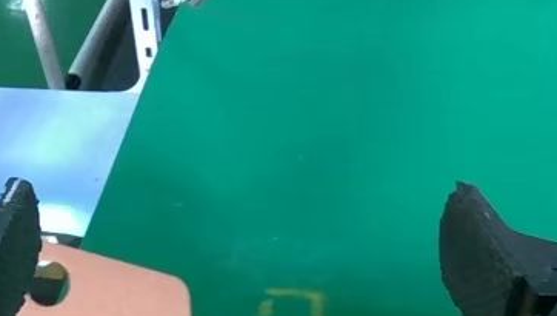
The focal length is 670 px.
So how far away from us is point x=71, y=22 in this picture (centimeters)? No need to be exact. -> Somewhere near 171 cm.
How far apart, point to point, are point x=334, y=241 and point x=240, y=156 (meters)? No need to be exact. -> Around 0.11 m, point to point.
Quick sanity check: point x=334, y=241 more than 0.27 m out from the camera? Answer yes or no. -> yes
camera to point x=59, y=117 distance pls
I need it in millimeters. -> I'd say 965 mm.
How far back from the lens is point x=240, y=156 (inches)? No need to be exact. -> About 22 in from the camera.
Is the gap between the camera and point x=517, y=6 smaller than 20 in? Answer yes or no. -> no
